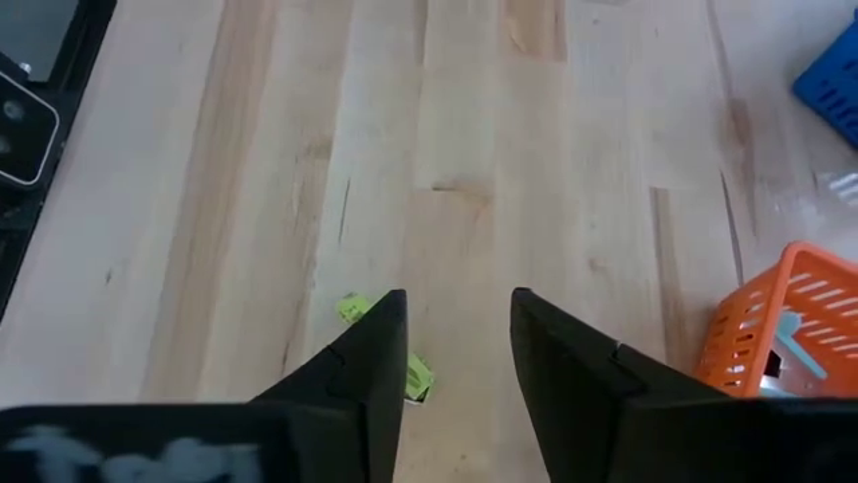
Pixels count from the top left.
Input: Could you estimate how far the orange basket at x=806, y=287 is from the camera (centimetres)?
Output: ~18.8 centimetres
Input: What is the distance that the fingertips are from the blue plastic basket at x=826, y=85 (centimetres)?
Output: ~28.1 centimetres
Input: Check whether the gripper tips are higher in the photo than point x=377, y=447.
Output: Yes
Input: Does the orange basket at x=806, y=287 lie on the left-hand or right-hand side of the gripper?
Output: Right
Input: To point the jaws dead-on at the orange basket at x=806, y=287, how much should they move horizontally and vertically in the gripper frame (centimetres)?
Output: 15.4 centimetres to the right, then 3.0 centimetres down
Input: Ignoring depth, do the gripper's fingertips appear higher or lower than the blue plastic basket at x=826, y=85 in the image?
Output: Lower
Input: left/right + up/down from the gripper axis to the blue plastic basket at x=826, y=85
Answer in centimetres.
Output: 21.8 centimetres to the right, then 5.2 centimetres up
